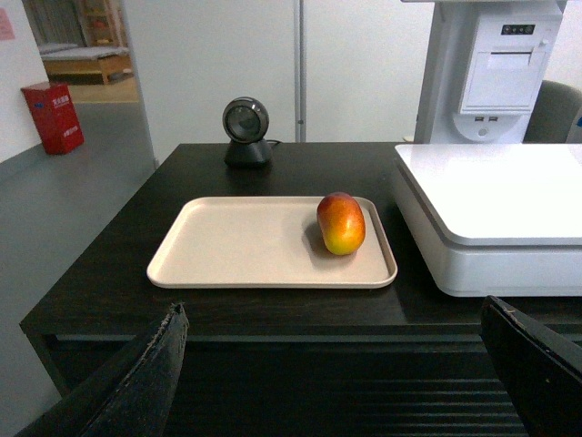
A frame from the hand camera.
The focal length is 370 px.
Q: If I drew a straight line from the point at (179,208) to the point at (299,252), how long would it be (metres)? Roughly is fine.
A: 0.24 m
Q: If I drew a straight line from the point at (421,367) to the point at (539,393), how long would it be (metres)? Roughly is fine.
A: 0.36 m
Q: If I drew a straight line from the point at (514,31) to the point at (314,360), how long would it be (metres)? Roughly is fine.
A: 0.55 m
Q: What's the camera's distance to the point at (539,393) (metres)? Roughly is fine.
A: 0.07 m
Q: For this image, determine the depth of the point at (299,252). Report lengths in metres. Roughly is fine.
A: 0.49 m
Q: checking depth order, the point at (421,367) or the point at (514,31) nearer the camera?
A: the point at (421,367)
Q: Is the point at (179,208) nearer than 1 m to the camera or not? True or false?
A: true
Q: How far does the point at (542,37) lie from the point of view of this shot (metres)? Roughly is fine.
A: 0.55 m
